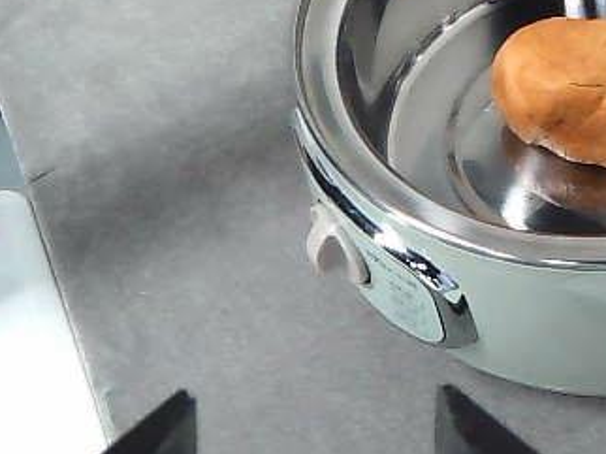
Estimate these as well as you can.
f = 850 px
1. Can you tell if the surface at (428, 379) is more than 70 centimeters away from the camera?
No.
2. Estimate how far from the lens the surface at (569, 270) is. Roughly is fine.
I'd estimate 28 centimeters.
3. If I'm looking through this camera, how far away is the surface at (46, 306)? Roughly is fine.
Depth: 49 centimeters.
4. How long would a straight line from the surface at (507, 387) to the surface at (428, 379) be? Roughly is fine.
roughly 4 centimeters
